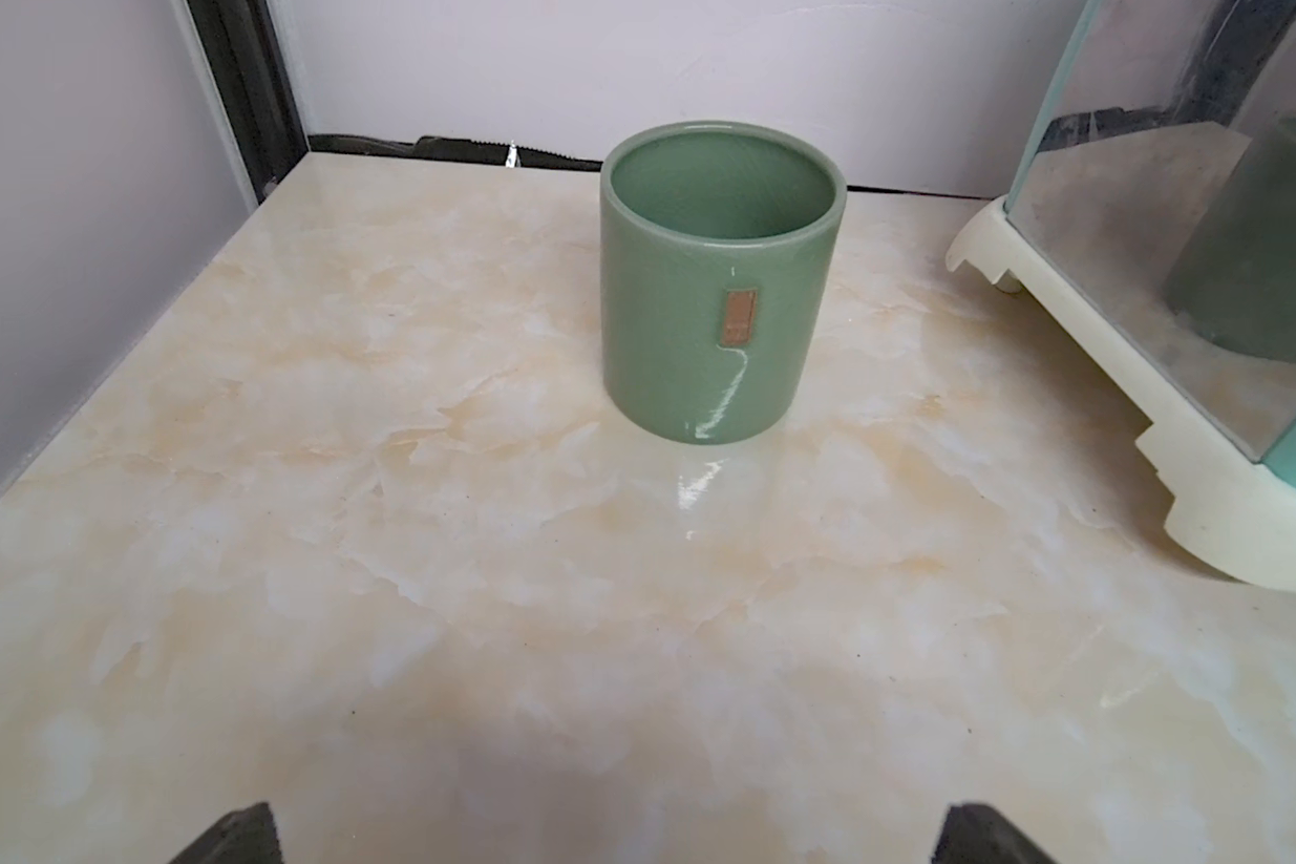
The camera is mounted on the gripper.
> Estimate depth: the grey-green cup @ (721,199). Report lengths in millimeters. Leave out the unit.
263
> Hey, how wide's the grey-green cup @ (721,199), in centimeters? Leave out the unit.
7.1
